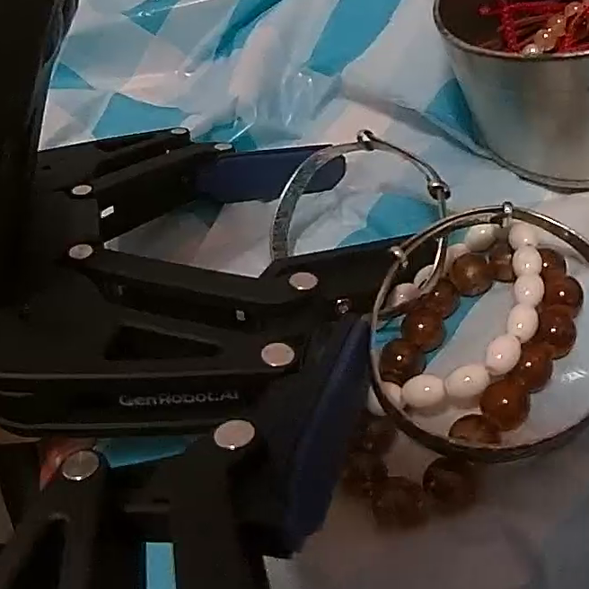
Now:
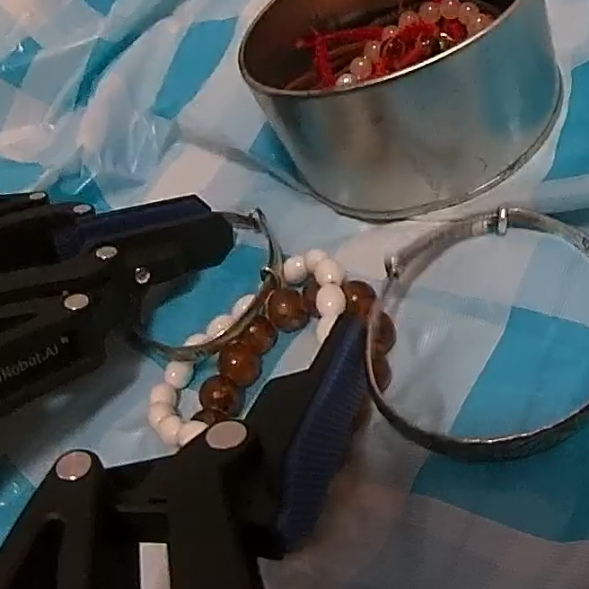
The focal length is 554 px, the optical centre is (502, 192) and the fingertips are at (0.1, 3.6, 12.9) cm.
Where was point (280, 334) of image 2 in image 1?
[462, 299]
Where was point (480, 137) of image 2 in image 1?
out of view
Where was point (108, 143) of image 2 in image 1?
[263, 95]
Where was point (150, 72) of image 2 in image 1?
[304, 28]
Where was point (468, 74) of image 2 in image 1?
out of view
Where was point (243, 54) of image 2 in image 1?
[439, 13]
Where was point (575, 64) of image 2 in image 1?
out of view
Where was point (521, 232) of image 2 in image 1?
out of view
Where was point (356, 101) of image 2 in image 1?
[563, 69]
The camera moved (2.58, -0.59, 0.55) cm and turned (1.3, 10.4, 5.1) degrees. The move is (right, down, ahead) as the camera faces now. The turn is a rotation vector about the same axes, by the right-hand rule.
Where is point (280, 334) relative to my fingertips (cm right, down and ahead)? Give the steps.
Same point in image 1: (462, 299)
Lens distortion: too large to triangulate
Depth ≈ 14.1 cm
Right of the camera ≈ -6.1 cm
Down from the camera ≈ 3.9 cm
Offset = (right, down, depth) - fingertips = (-6.1, 3.9, 14.1) - (0.1, 3.6, 12.9) = (-6.2, 0.3, 1.2) cm
Between the fingers? no
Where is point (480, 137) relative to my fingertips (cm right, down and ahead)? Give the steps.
Same point in image 1: out of view, so can't triangulate
Depth ≈ 15.0 cm
Right of the camera = (x - centre x) · depth / focal length = (480 - 502) · 15.0 / 554 = -0.6 cm
Down from the camera = (y - centre y) · depth / focal length = (137 - 192) · 15.0 / 554 = -1.5 cm
Offset = (right, down, depth) - fingertips = (-0.6, -1.5, 15.0) - (0.1, 3.6, 12.9) = (-0.7, -5.1, 2.1) cm
Between the fingers? no
